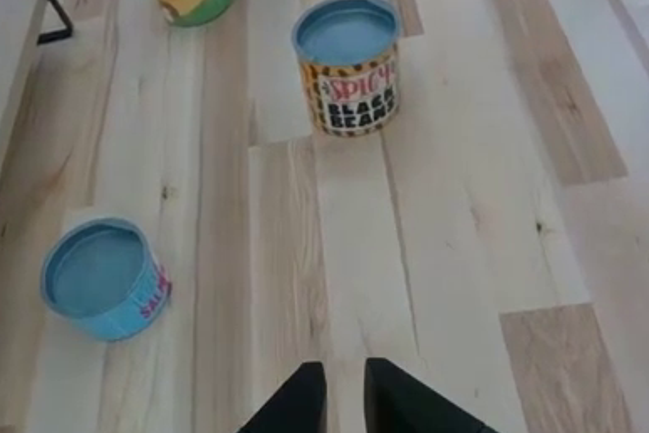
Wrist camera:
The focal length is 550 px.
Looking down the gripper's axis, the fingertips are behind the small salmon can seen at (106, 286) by 194 millimetres.
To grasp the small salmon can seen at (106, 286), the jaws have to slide left.
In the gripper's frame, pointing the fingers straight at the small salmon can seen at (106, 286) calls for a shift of 117 millimetres left and 49 millimetres down.
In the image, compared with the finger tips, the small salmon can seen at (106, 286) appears higher.
